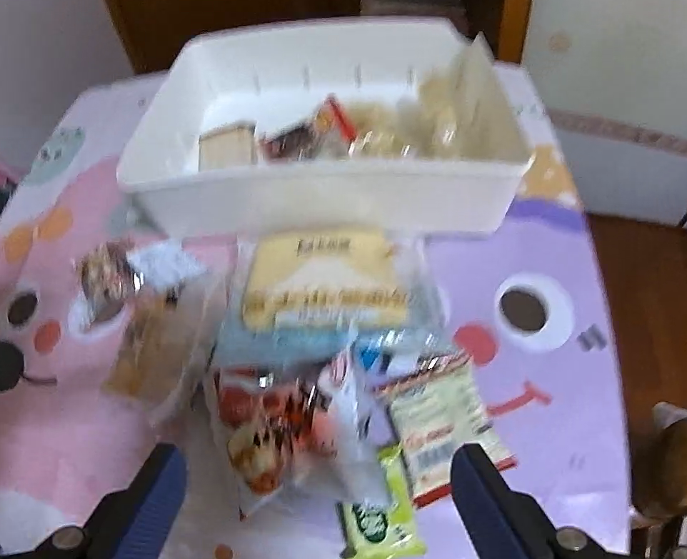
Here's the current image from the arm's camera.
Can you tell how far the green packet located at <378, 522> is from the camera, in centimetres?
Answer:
22.4 cm or so.
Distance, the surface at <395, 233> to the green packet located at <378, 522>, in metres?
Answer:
They're about 0.217 m apart.
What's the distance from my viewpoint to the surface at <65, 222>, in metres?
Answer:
Roughly 0.404 m.
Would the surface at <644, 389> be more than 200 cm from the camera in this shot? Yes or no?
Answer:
no
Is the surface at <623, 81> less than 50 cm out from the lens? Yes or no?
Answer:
no
